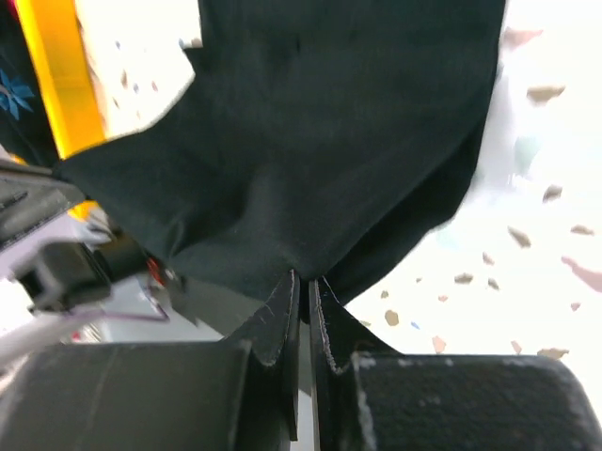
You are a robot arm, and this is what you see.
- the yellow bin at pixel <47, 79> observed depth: 439 millimeters
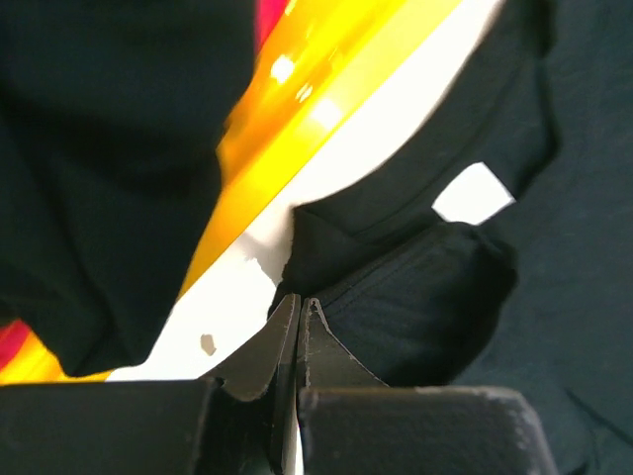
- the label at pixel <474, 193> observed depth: 187 millimeters
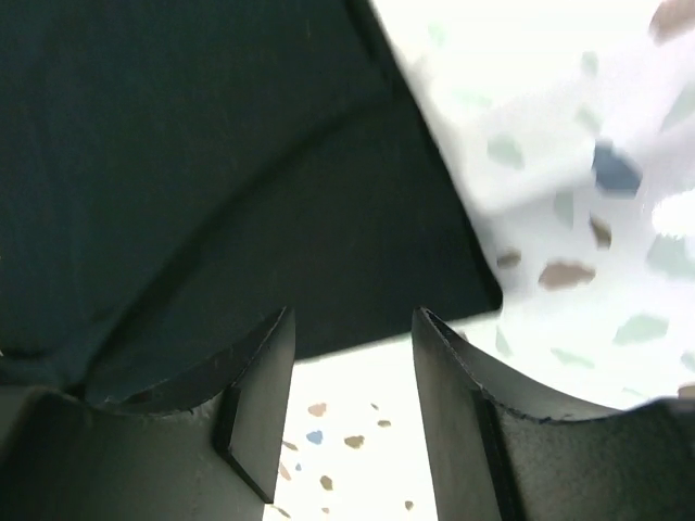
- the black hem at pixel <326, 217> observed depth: 216 millimeters
